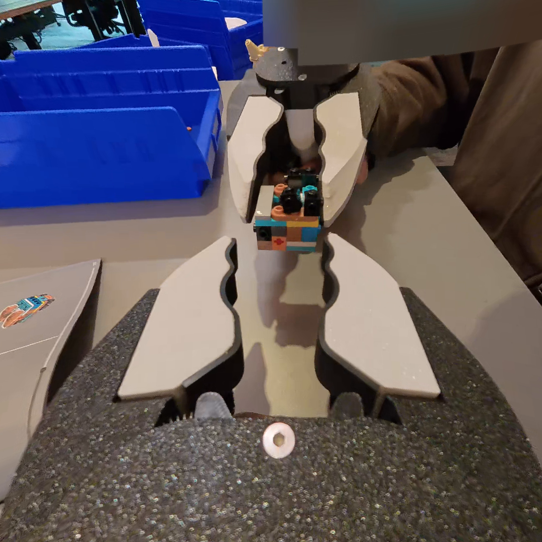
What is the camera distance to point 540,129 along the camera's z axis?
0.670 feet

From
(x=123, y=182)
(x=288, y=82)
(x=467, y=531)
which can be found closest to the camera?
(x=467, y=531)

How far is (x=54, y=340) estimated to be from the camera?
7.10 inches

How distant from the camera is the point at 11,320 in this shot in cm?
20.9

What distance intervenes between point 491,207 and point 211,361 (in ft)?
1.023

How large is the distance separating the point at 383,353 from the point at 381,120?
29.4 centimetres

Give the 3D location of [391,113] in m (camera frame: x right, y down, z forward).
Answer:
(0.135, -0.176, 0.284)

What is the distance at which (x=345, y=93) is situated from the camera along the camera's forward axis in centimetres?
16.2

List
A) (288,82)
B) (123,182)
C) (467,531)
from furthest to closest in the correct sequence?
(123,182) > (288,82) > (467,531)

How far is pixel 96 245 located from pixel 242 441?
282mm

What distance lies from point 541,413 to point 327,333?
0.624 feet

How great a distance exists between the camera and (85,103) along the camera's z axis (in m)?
0.394

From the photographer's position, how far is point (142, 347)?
75 mm

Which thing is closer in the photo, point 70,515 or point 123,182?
point 70,515

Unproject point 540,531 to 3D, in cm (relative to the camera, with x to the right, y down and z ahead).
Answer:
(4.3, 4.1, 4.3)

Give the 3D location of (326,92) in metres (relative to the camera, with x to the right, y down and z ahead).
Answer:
(0.037, -0.118, 0.169)

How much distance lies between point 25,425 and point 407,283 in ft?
0.864

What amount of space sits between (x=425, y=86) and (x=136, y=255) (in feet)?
1.210

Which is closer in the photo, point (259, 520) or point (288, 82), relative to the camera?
point (259, 520)

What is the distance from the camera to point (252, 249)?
0.851 feet

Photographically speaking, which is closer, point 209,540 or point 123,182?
point 209,540

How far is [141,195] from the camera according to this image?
305 mm

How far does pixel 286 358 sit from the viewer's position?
0.194 metres
